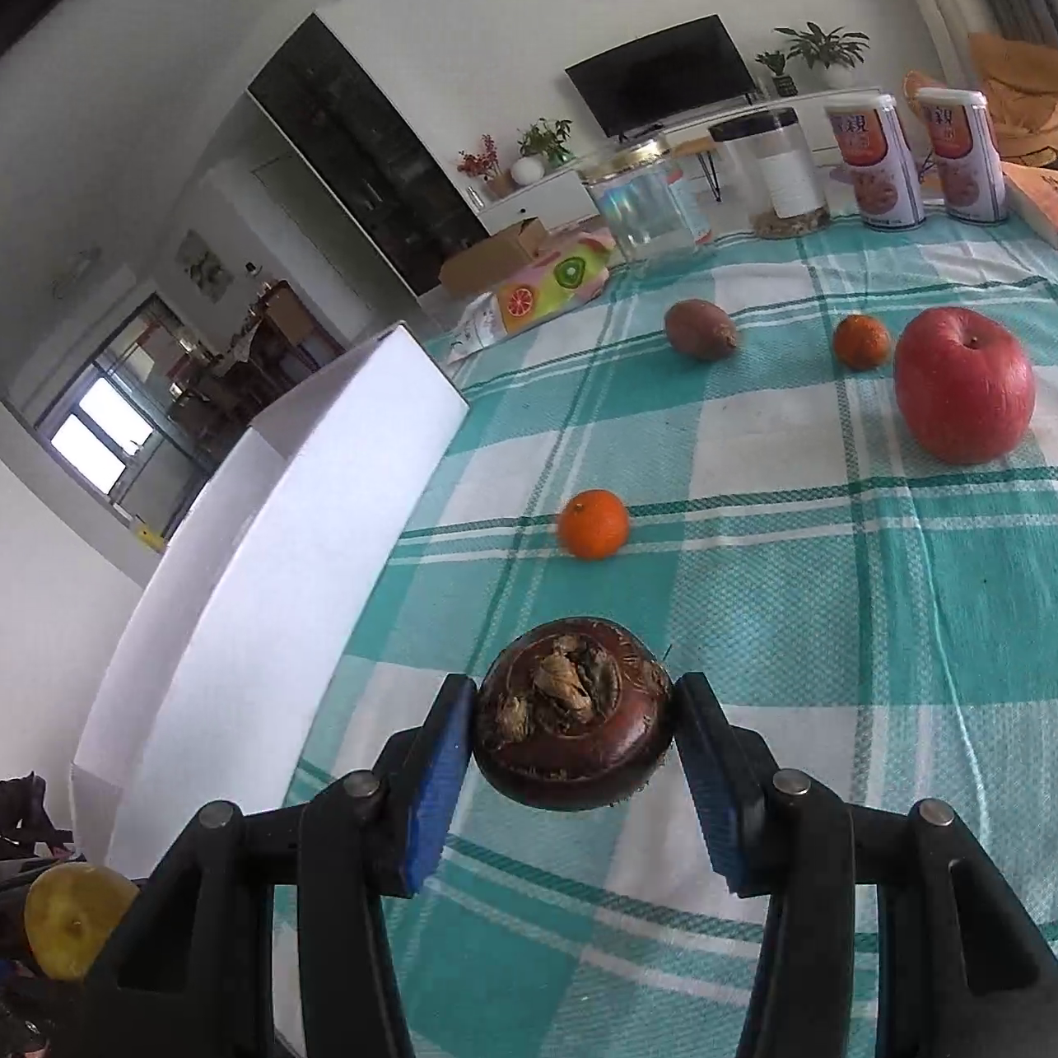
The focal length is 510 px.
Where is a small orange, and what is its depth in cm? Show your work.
Location: (594, 525)
Edges: (556, 524), (629, 524)
Size in pixels = 629 − 556 = 73 px
True size ≈ 3.4 cm
Depth = focal length × true size ÷ size in pixels = 510 × 3.4 ÷ 73 = 23.8 cm
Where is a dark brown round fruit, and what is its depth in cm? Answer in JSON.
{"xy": [574, 713], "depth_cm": 10.0}
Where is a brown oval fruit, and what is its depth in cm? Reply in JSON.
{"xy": [700, 328], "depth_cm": 27.6}
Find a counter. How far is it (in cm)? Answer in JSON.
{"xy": [935, 615], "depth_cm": 14.8}
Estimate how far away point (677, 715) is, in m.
0.108
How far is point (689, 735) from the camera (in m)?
0.099
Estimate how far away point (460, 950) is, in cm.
15.7
